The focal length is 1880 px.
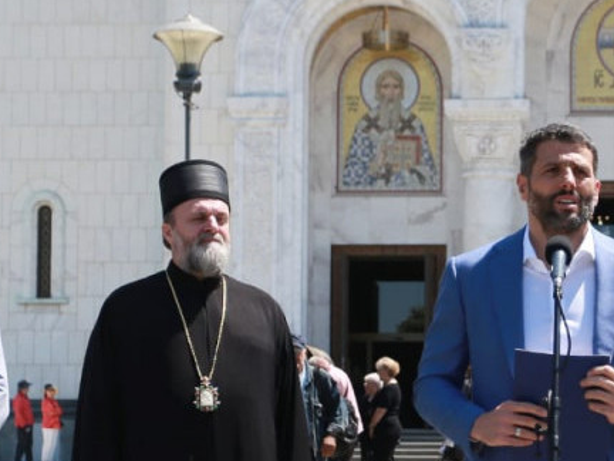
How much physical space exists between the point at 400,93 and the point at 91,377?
2773 cm

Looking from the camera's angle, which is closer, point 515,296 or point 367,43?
point 515,296

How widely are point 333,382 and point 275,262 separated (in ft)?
40.3

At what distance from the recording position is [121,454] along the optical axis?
5667 mm

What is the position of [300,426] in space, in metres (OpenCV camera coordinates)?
(-0.02, 0.60, 5.78)

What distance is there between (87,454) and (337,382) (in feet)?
44.9

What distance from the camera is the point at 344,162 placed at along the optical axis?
33.1 meters

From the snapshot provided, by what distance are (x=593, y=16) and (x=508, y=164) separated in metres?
3.70

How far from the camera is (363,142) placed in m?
33.2

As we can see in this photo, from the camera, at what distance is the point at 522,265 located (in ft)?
16.8

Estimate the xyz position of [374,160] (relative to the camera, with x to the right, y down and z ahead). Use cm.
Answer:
(119, -123, 3315)

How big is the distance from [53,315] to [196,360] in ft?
89.7

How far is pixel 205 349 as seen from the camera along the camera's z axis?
5710 mm

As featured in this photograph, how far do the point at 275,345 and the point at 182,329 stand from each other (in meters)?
0.30

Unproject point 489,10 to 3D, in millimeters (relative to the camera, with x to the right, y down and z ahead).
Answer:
(3029, -3635, 31261)

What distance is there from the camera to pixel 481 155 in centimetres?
3118

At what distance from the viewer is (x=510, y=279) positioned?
5.10 metres

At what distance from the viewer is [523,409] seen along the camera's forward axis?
475 centimetres

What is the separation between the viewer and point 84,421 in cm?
564
